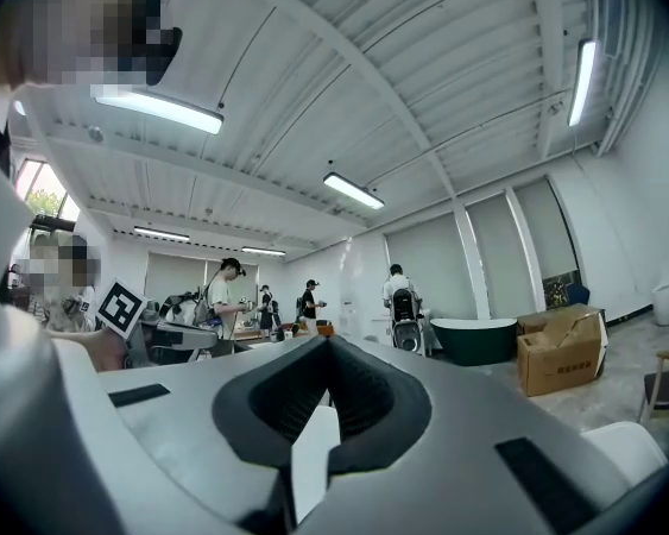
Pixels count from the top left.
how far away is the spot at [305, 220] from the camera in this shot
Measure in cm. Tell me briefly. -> The distance from the camera to the spot at [305, 220] is 397.6 cm.
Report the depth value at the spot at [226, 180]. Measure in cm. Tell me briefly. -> The range from the camera to the spot at [226, 180] is 195.4 cm.
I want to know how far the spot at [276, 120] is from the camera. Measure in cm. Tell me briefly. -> From where the picture was taken, the spot at [276, 120] is about 145.6 cm away.
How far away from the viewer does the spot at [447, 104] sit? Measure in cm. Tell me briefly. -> The camera is separated from the spot at [447, 104] by 127.7 cm.
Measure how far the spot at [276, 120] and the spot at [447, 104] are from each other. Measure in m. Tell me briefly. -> The straight-line distance between the spot at [276, 120] and the spot at [447, 104] is 1.826 m.
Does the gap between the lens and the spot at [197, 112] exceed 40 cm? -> Yes
